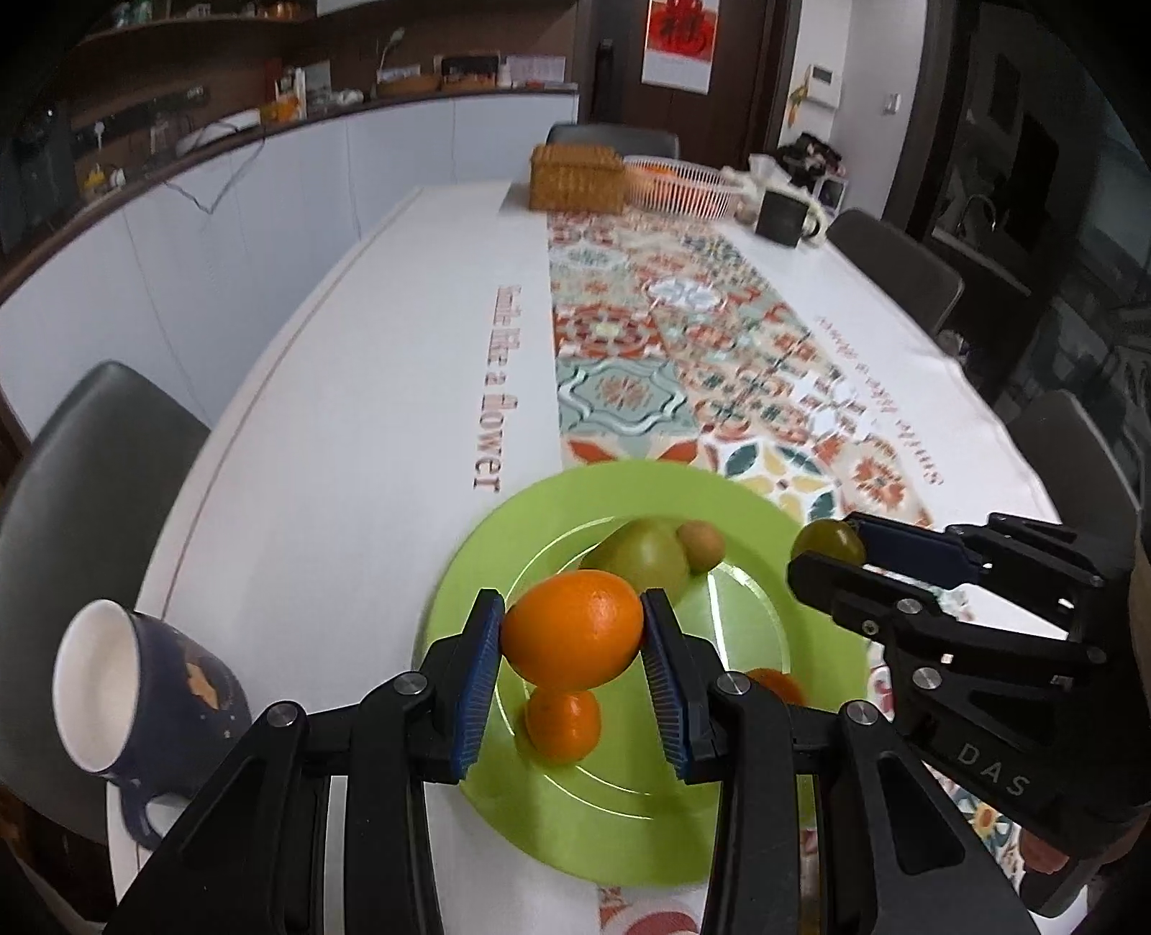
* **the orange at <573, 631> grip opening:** 0.03 m
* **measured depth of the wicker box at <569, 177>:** 0.58 m
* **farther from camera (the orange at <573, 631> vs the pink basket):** the pink basket
